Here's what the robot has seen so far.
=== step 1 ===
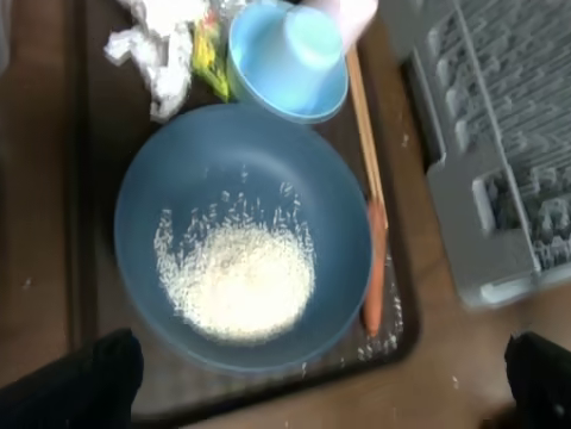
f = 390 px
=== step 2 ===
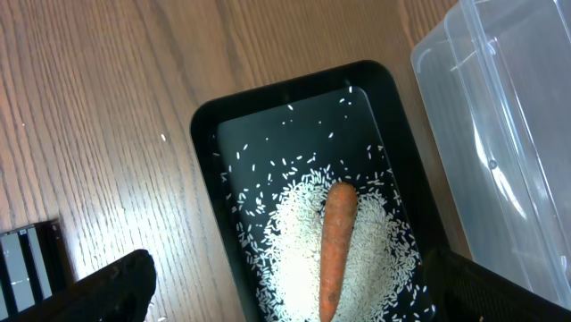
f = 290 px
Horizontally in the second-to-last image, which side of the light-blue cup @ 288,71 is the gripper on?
Right

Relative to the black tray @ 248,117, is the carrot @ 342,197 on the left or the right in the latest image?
Right

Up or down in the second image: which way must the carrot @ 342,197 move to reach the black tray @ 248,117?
Up

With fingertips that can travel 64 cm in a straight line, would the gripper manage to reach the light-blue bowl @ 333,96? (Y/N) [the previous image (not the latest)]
Y

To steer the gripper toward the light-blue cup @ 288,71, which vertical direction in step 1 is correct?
Up

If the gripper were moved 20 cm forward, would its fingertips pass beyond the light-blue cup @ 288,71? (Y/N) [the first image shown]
N

